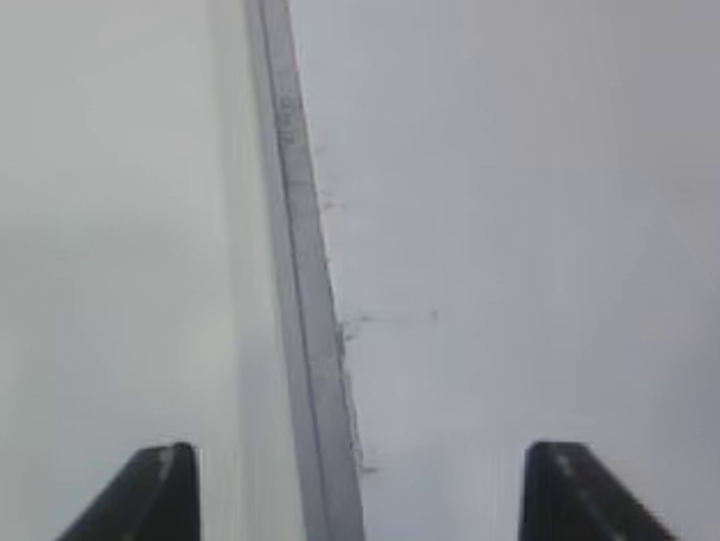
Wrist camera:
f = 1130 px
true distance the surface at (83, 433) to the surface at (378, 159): 5.6 in
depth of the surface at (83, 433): 13.5 in
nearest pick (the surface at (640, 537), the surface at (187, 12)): the surface at (640, 537)
